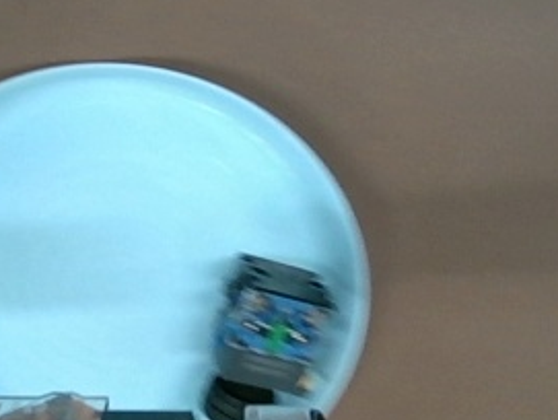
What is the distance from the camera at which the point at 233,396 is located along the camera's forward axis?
0.30m

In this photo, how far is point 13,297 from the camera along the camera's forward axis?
0.983 feet

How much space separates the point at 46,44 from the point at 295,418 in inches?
7.04

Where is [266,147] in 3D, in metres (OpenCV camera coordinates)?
(-0.005, -0.023, 0.287)

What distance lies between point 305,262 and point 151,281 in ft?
0.20

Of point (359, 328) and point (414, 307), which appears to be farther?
point (414, 307)

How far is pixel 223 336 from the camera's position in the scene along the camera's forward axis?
29.2 cm

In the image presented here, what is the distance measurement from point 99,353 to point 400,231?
0.13m

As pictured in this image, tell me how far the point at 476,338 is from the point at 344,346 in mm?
62

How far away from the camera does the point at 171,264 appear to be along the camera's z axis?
11.95 inches

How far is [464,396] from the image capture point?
1.136 feet

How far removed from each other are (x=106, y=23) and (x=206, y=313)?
117 mm

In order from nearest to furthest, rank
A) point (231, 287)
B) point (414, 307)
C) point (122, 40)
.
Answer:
point (122, 40) → point (231, 287) → point (414, 307)

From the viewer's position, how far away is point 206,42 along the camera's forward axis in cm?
27.7

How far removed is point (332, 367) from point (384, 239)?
53 mm

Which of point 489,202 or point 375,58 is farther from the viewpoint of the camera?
point 489,202

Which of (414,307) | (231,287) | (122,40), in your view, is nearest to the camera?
(122,40)

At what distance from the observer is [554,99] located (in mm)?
301

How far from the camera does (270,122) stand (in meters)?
0.27

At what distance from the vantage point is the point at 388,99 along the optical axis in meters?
0.29

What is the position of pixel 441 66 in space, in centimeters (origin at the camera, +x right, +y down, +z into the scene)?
(5.7, -5.1, 29.1)

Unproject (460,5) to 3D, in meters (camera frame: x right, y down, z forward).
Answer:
(0.062, -0.071, 0.283)
